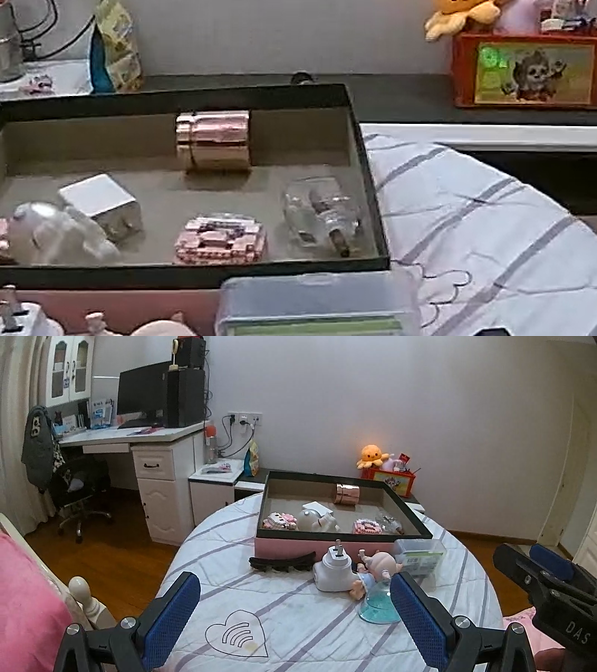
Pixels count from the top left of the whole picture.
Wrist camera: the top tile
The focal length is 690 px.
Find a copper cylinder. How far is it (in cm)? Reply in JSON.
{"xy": [214, 142], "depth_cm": 49.5}
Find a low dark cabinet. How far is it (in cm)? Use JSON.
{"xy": [510, 128], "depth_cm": 124.2}
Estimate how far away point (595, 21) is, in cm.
132.7
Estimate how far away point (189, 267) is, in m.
0.318
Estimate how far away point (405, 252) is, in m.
0.404
